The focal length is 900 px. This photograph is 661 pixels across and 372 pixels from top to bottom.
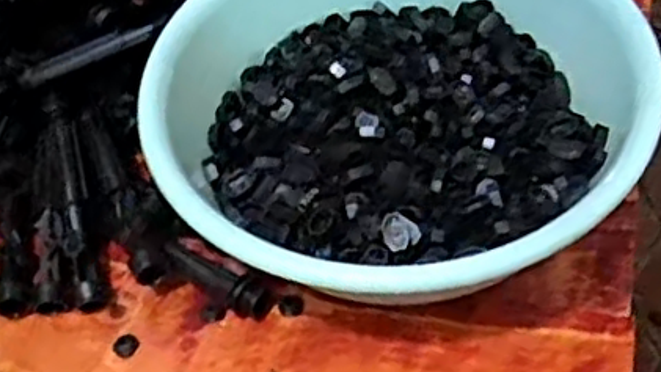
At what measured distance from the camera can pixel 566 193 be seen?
514mm

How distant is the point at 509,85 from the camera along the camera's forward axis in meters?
0.595

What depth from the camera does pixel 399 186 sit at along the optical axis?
1.833 ft

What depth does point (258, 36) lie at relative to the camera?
2.071 ft

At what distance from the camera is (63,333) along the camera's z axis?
1.825 ft

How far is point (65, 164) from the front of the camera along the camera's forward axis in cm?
58.5

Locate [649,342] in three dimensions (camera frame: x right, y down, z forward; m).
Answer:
(0.423, 0.208, 1.181)

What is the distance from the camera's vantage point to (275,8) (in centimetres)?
62.8

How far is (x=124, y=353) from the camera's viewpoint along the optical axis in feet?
1.780

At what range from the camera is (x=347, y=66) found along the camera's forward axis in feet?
1.990

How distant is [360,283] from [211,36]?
0.220m

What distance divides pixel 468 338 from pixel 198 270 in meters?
0.169

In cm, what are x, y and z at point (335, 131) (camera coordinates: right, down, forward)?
(0.3, -3.5, 58.5)

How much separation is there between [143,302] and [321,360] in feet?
0.397

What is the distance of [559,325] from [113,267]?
278mm

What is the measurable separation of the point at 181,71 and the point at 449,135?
17.7 centimetres

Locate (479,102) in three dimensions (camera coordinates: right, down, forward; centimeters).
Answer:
(9.9, -5.5, 59.5)

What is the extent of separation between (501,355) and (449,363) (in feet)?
0.099
